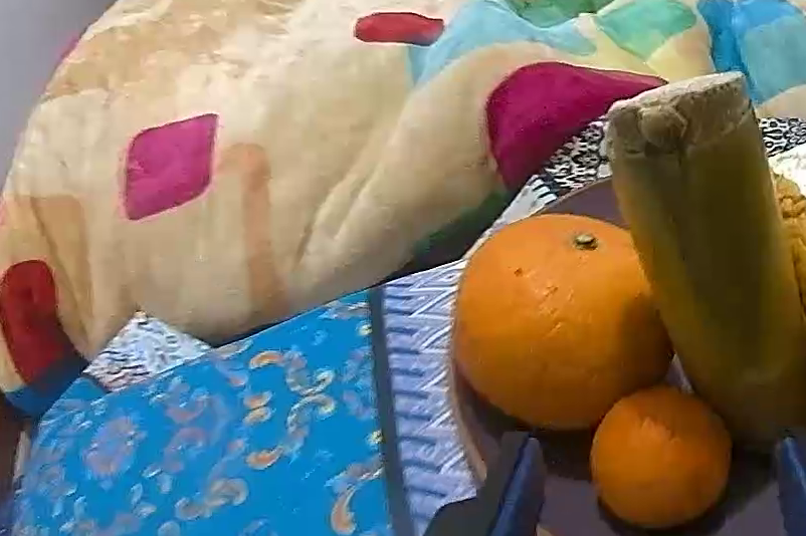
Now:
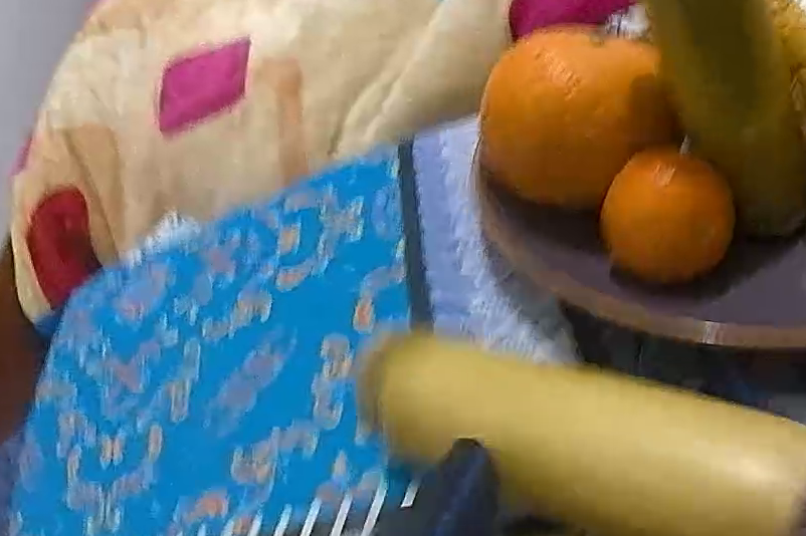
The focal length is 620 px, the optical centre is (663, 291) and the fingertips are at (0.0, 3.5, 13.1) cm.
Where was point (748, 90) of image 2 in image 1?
[754, 339]
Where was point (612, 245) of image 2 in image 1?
[602, 496]
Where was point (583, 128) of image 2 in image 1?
[568, 369]
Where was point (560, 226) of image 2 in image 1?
[545, 446]
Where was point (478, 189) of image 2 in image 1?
[456, 390]
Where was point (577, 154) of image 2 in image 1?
[562, 393]
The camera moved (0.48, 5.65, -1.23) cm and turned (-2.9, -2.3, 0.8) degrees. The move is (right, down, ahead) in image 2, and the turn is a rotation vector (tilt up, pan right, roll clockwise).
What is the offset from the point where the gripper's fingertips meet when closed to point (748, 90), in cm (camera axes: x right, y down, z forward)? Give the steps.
Same point in image 1: (754, 339)
Lens distortion: small
Without the rotation = (754, 339) rotated by (2.9, 2.3, -0.8) degrees = (780, 306)
Shift in y = 306 − 90 = 216 px
Pixels from centre = 306 − 291 = 15 px
Depth = (focal length × move down − pixels from centre × move ahead) ÷ shift = (620 × 5.65 − 15 × (-1.23)) ÷ 216 = (3503 − (-18.45)) ÷ 216 = 3521.45 ÷ 216 = 16.3 cm
Right of the camera ≈ 2.3 cm
Down from the camera ≈ -5.5 cm
Offset = (right, down, depth) − fingertips = (2.3, -5.5, 16.3) − (0.0, 3.5, 13.1) = (2.3, -9.0, 3.2) cm
Between the fingers? no
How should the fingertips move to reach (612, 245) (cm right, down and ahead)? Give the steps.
Same point in image 1: (602, 496)
Lens distortion: small
Without the rotation = (602, 496) rotated by (2.9, 2.3, -0.8) degrees = (630, 462)
Shift in y = 462 − 245 = 217 px
Pixels from centre = 462 − 291 = 171 px
Depth = (focal length × move down − pixels from centre × move ahead) ÷ shift = (620 × 5.65 − 171 × (-1.23)) ÷ 217 = (3503 − (-210.33)) ÷ 217 = 3713.33 ÷ 217 = 17.1 cm
Right of the camera = (x − centre x) × depth ÷ focal length = (612 − 663) × 17.1 ÷ 620 = -1.4 cm
Down from the camera = (y − centre y) × depth ÷ focal length = (245 − 291) × 17.1 ÷ 620 = -1.3 cm
Offset = (right, down, depth) − fingertips = (-1.4, -1.3, 17.1) − (0.0, 3.5, 13.1) = (-1.4, -4.8, 4.0) cm
Between the fingers? no
